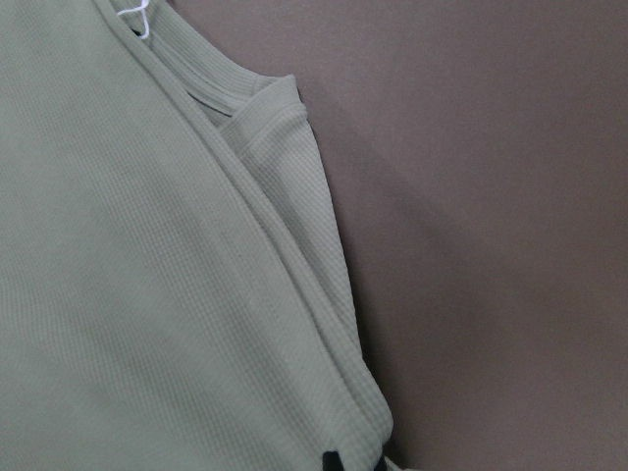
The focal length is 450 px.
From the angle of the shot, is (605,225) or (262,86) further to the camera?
(262,86)

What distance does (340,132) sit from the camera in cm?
22.1

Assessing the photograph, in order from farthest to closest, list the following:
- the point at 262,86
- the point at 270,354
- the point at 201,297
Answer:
the point at 262,86 > the point at 201,297 > the point at 270,354

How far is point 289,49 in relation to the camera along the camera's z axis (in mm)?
229

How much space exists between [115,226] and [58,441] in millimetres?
110

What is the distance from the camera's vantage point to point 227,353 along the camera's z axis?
19.5cm

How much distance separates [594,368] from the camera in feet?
0.641

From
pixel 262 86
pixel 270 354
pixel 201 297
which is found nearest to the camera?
pixel 270 354

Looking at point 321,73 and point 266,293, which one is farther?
point 321,73

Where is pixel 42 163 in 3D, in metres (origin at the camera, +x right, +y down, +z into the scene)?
(-0.145, -0.038, 0.242)

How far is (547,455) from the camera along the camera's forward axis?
7.69 inches

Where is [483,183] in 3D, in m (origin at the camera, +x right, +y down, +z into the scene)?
(0.078, -0.023, 0.209)

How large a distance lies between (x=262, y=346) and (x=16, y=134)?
0.183m

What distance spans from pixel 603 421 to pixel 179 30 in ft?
0.887

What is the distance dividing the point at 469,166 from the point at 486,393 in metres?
0.103

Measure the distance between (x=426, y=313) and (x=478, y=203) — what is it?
56 mm

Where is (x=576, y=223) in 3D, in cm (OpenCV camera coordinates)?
(11.6, -0.5, 20.2)

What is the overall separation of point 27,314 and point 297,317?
0.489 feet

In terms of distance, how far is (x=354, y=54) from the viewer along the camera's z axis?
0.224 metres

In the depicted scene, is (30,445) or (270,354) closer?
(270,354)

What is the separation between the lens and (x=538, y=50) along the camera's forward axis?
0.211 m

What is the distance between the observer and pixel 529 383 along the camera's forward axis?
19.9cm

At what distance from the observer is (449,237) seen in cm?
20.9
